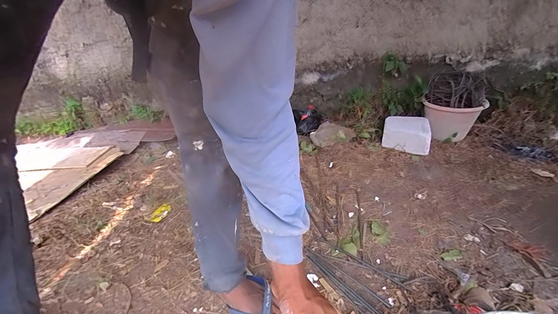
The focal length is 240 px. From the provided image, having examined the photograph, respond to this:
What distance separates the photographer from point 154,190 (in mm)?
1006

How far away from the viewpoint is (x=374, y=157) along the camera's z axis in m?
1.086

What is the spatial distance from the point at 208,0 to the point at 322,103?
1313 mm

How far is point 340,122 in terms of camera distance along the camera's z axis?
1416mm

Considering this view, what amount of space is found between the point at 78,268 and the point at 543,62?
2.058 meters

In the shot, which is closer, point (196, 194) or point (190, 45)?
point (190, 45)

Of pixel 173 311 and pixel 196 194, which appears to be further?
pixel 173 311

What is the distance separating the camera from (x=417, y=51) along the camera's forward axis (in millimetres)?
1227

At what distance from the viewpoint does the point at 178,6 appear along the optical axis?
36.1cm

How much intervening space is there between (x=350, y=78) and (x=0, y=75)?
130.2 cm

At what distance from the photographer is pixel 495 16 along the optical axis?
117.4cm

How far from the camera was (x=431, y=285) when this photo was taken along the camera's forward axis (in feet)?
1.853

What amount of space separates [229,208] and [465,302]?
55.4 cm

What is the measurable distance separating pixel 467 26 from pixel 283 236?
1455mm

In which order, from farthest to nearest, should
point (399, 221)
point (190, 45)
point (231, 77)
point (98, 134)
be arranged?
point (98, 134), point (399, 221), point (190, 45), point (231, 77)

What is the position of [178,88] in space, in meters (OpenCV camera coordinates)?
(-0.154, -0.105, 0.369)

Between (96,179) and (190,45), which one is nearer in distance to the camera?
(190,45)

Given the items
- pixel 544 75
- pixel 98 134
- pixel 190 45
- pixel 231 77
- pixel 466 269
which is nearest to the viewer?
pixel 231 77

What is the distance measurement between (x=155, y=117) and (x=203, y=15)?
4.918 ft

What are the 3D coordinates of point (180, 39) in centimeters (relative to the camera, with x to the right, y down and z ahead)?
(-14.9, -17.7, 36.3)

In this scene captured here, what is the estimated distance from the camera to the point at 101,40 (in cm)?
138.9

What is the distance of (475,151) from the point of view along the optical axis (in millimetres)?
1087

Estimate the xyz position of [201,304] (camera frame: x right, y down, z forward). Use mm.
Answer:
(-181, 343, 557)
